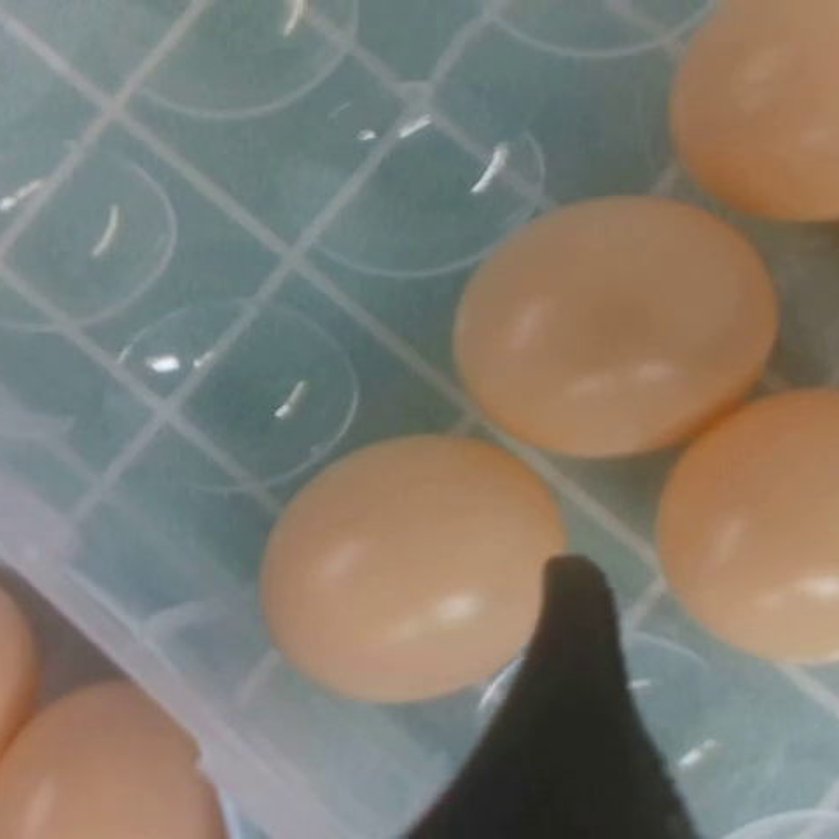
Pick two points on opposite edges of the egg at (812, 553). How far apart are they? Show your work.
Physical size ≈ 4.3 cm
Endpoints: (812, 390), (812, 663)
Size in the image = 663 - 390 = 273 px
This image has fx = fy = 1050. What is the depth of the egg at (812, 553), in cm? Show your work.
Depth = focal length · physical size / size in the image = 1050 · 4.3 / 273 = 16.5 cm
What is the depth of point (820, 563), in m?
0.16
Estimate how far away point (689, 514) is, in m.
0.17
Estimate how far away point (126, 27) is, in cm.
22.1
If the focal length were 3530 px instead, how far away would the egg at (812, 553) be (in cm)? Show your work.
Depth = focal length · physical size / size in the image = 3530 · 4.3 / 273 = 55.6 cm
